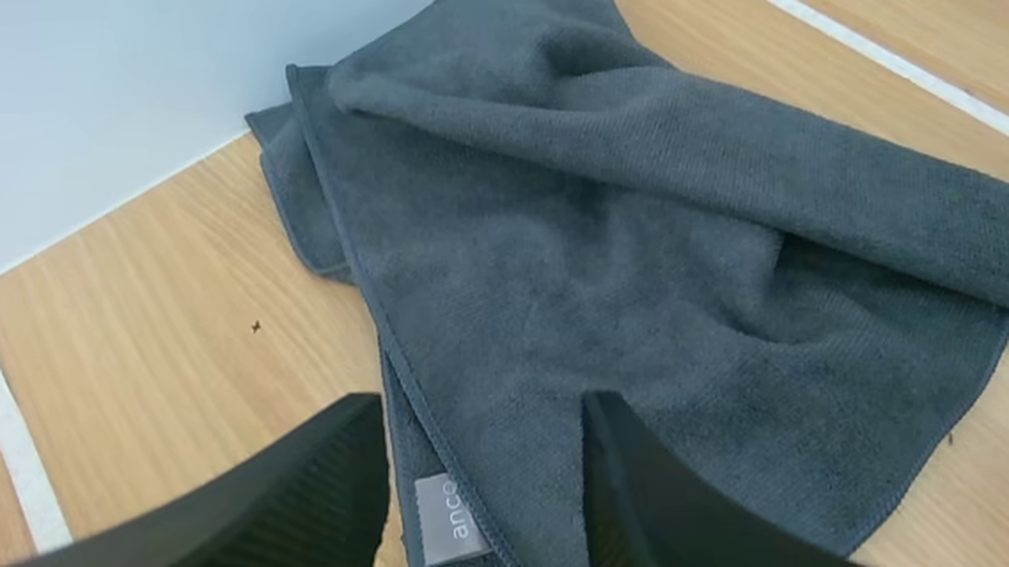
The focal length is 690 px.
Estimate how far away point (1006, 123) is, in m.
0.345
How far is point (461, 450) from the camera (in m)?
0.265
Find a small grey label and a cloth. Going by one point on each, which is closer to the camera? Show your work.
Small grey label: pixel (451, 535), depth ≈ 24.7 cm
Cloth: pixel (563, 217), depth ≈ 31.0 cm
Comparison: 24.7 < 31.0
Closer: small grey label
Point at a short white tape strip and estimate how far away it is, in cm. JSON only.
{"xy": [45, 521], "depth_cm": 26.9}
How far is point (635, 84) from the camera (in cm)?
31.6
